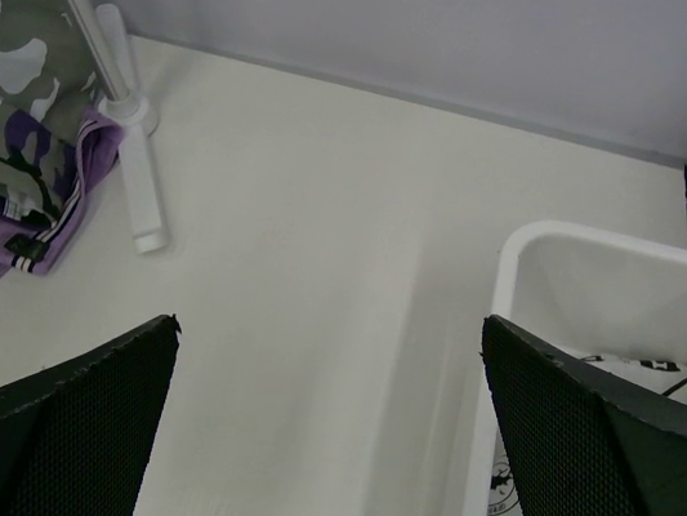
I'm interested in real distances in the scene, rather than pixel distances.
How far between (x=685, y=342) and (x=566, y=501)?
0.376 metres

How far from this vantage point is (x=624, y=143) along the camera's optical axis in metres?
0.619

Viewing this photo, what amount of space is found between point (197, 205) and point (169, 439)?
0.232 metres

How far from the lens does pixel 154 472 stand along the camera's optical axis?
400 millimetres

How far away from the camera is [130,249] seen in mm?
496

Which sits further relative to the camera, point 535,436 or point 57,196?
point 57,196

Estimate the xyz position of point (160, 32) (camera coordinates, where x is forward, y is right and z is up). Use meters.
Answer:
(0.663, -0.244, 0.299)

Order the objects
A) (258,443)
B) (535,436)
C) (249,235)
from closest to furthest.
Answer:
(535,436) → (258,443) → (249,235)

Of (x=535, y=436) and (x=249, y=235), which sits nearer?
(x=535, y=436)

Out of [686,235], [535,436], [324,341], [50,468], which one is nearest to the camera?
[50,468]

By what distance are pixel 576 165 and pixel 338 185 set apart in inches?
10.96

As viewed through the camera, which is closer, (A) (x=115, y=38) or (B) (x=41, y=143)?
(B) (x=41, y=143)

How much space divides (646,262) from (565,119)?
13.23 inches

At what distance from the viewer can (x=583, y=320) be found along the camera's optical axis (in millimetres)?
405

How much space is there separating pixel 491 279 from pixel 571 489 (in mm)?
422

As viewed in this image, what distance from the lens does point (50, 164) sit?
1.571ft

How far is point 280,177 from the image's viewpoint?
54.9 cm

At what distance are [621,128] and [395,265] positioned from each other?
0.342 metres

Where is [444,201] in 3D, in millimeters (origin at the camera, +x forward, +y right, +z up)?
(546, 108, 61)

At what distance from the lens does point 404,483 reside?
0.408 m

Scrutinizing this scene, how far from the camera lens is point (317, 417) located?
1.407 ft

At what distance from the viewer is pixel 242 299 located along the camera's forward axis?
477 mm

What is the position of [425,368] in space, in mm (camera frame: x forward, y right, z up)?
(455, 74, -99)
